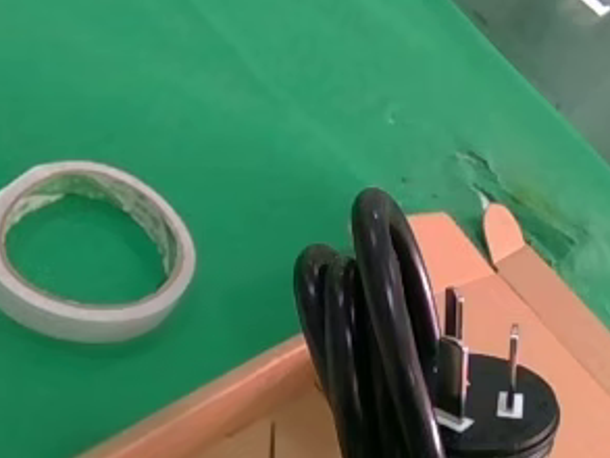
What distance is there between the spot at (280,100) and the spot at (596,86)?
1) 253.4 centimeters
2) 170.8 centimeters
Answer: 1) 253.4 centimeters
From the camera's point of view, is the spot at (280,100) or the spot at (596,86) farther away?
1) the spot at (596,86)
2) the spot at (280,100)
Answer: 1) the spot at (596,86)
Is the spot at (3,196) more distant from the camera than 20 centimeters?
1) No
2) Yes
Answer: 2) Yes
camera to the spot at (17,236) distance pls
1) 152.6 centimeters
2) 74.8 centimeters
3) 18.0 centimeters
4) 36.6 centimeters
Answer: 4) 36.6 centimeters
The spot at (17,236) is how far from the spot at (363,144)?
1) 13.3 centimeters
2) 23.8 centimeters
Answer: 2) 23.8 centimeters
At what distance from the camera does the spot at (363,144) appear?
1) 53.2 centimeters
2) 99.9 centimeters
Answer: 1) 53.2 centimeters
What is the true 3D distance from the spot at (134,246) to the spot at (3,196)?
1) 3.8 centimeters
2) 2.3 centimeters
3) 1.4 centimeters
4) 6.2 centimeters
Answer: 4) 6.2 centimeters
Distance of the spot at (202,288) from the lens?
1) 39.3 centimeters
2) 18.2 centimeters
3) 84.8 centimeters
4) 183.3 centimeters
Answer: 1) 39.3 centimeters
